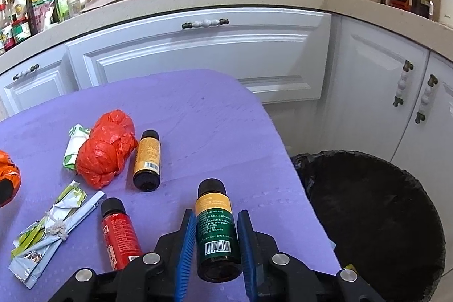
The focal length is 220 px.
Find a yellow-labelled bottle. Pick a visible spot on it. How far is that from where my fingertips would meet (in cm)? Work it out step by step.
Where the fingertips would meet: pixel (219, 223), depth ≈ 12.9 cm
Yellow-labelled bottle: pixel (147, 160), depth ≈ 18.2 cm
Ahead = object depth - fingertip depth = 18.2 - 12.9 = 5.3 cm
Right of the fingertips ≈ -6.0 cm
Down from the fingertips ≈ -3.8 cm
Straight-line distance = √(ahead² + right² + down²) = √(5.3² + (-6.0)² + (-3.8)²) = 8.9 cm
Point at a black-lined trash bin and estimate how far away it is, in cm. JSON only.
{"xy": [373, 229], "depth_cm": 30.5}
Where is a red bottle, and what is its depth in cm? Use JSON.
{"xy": [119, 234], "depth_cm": 13.0}
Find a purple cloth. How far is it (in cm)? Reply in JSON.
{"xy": [202, 116], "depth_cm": 26.1}
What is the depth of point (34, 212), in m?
0.167
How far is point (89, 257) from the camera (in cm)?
13.6
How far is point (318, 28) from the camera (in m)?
0.530
